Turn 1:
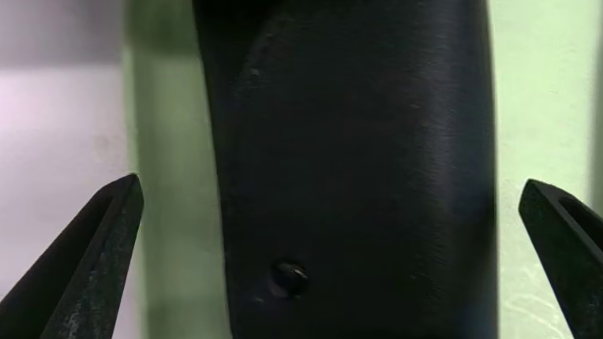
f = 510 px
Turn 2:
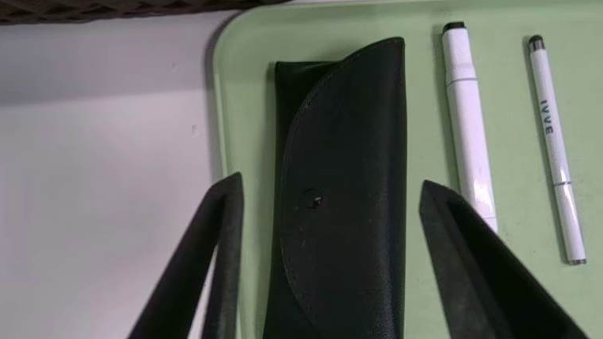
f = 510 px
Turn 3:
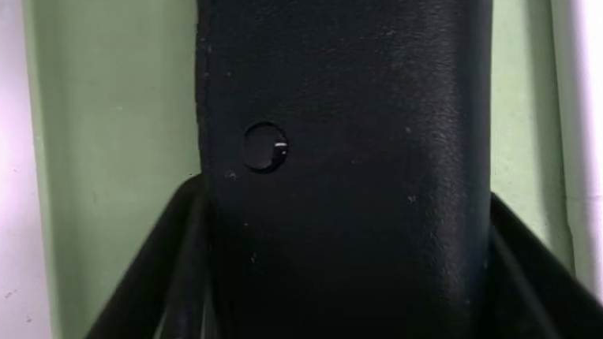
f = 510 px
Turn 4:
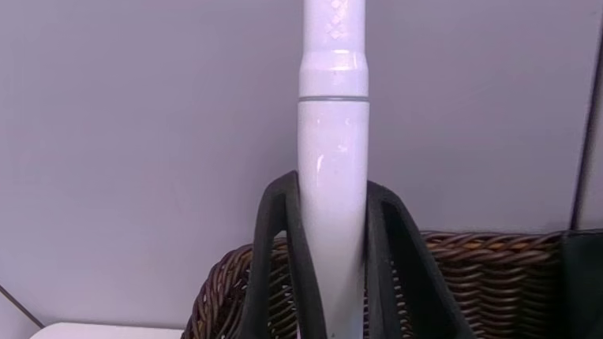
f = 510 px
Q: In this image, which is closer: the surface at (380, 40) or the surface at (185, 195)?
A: The surface at (380, 40).
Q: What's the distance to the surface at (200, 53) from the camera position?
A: 21.0 cm.
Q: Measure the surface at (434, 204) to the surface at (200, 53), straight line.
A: 12.6 cm.
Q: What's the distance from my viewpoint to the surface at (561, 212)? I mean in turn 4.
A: 22.9 cm.
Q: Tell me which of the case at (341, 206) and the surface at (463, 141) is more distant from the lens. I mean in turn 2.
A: The surface at (463, 141).
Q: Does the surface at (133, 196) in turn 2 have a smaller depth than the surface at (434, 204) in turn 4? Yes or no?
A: No.
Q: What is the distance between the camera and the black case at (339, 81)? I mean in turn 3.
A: 9.1 cm.
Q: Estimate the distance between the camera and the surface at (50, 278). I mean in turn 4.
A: 36.7 cm.
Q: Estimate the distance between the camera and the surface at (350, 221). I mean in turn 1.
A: 11.3 cm.
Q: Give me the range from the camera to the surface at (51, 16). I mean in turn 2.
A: 28.6 cm.
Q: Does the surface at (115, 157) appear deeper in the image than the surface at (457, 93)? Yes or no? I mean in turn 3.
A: Yes.
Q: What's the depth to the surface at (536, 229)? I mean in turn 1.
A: 11.7 cm.
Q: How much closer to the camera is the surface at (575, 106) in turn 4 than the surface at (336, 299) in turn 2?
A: 4.9 cm.
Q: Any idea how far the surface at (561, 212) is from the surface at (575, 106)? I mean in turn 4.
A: 5.7 cm.
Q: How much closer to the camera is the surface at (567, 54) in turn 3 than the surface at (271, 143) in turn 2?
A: 16.1 cm.
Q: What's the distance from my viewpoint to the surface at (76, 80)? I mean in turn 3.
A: 14.0 cm.
